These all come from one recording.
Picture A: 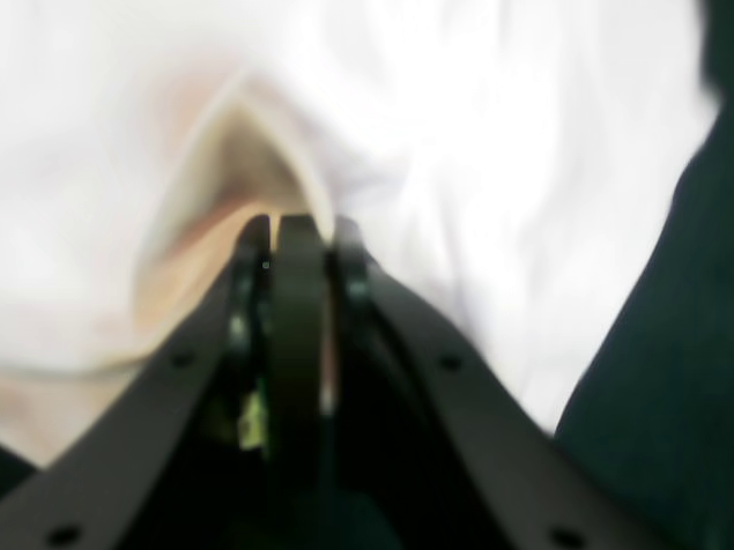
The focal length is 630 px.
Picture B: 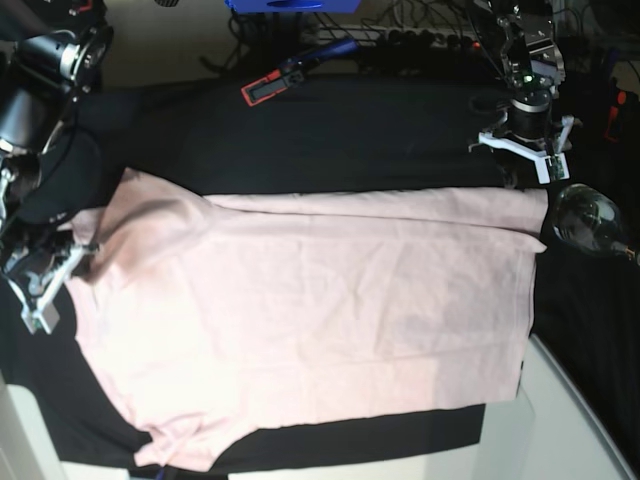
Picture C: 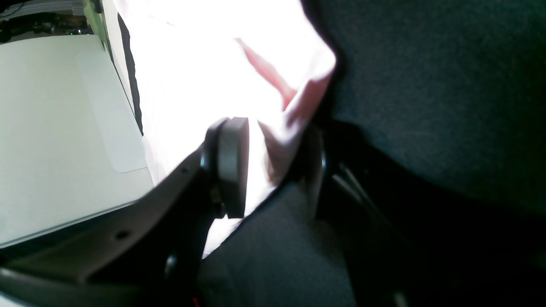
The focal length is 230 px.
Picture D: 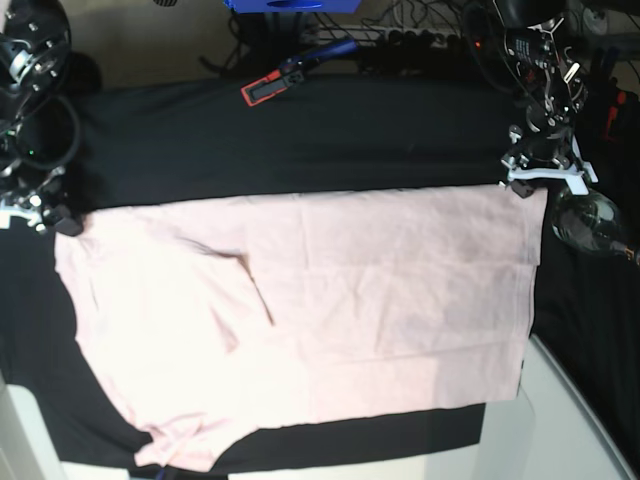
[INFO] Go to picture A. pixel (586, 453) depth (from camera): 19.3 centimetres
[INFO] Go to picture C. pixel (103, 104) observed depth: 71.8 centimetres
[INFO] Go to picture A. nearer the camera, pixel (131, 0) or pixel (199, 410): pixel (199, 410)
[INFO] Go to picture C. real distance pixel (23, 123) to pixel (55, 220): 28.1 centimetres
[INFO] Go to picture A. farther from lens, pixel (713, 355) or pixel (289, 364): pixel (713, 355)
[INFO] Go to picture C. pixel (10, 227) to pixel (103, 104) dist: 39.4 centimetres
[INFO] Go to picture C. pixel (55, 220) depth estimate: 62.5 centimetres
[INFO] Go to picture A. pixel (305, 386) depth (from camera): 9.3 centimetres
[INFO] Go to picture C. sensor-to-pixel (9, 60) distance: 65.7 centimetres
